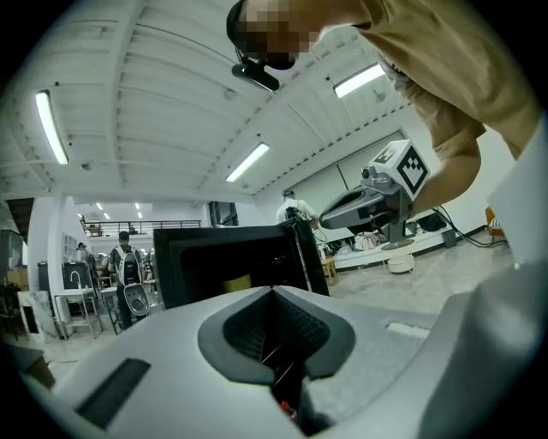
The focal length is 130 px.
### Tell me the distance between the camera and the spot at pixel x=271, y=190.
Approximately 4.23 m.

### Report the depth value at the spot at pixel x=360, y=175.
The spot at pixel x=360, y=175 sits about 2.81 m away.

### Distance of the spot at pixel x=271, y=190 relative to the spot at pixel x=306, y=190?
That's roughly 1.15 m.

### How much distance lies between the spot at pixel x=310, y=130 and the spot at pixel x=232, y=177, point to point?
Just about 1.90 m.

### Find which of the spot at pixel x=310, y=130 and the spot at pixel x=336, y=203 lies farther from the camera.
Looks like the spot at pixel x=310, y=130.

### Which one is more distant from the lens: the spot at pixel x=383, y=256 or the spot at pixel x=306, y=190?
Looks like the spot at pixel x=306, y=190.

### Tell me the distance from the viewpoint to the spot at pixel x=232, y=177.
Around 2.62 m.

